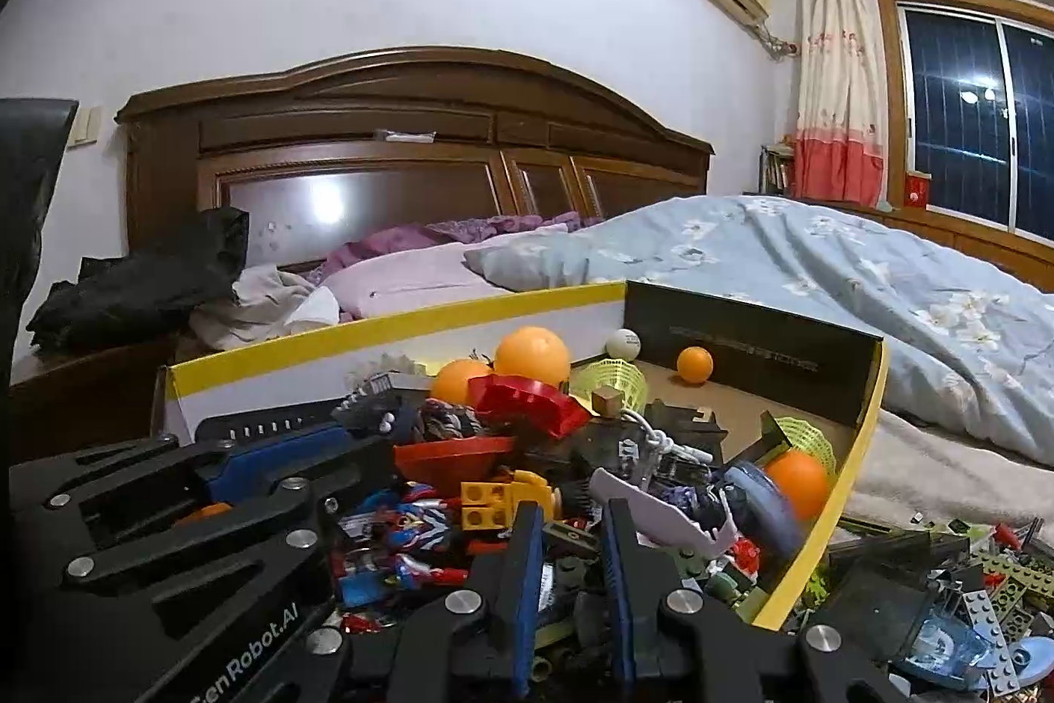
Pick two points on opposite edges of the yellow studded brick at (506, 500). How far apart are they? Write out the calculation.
True size: about 3.1 cm
Endpoints: (461, 510), (555, 491)
Apparent size = sqrt((555 - 461)^2 + (510 - 491)^2) = 96 px
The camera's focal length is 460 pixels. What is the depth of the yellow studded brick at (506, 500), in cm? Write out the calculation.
Distance from the camera = focal length * true size / apparent size = 460 * 3.1 / 96 = 14.9 cm
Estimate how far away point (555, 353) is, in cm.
22.7
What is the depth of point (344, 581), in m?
0.145
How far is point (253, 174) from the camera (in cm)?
67.4
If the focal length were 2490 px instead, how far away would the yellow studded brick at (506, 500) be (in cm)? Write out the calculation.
Distance from the camera = focal length * true size / apparent size = 2490 * 3.1 / 96 = 80.4 cm
